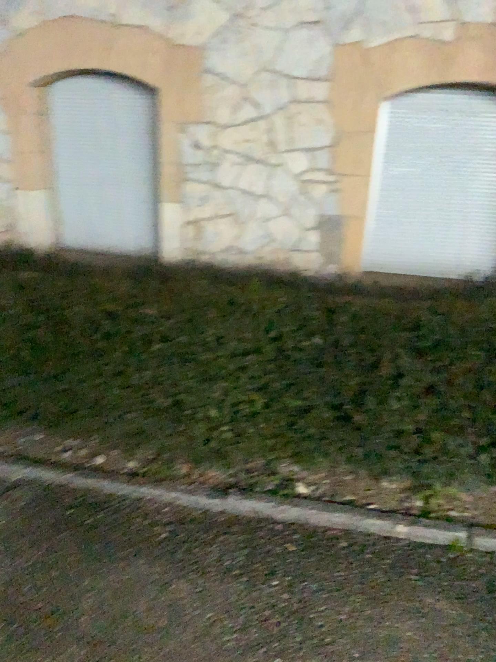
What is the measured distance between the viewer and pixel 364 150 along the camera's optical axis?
4621 mm

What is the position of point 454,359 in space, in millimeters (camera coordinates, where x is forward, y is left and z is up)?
(1854, -705, -121)

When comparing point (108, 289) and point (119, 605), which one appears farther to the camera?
point (108, 289)

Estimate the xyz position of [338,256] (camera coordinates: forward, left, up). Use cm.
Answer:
(490, -82, 61)

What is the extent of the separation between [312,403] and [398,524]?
55 cm

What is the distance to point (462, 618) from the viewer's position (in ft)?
5.48

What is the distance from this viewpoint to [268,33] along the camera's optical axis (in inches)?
175

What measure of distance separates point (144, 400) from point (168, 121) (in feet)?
11.0

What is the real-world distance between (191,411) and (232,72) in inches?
137

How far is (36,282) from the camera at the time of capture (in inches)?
86.6

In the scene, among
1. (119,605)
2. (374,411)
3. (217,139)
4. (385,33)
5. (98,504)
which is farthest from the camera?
(217,139)

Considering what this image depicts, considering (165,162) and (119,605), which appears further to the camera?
(165,162)

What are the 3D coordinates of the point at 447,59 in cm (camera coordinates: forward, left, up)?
(427, -156, 206)

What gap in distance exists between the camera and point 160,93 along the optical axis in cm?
479

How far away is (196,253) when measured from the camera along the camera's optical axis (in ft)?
16.2

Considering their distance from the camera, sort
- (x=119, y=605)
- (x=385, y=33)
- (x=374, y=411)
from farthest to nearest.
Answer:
(x=385, y=33) > (x=374, y=411) > (x=119, y=605)

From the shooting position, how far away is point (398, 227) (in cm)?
468

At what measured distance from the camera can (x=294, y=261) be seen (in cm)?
492

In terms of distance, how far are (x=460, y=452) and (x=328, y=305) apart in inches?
28.0

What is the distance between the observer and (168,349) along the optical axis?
208 centimetres

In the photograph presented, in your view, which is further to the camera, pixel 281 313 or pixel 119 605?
pixel 281 313

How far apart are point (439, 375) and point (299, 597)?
869mm

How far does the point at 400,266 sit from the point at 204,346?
3087 mm
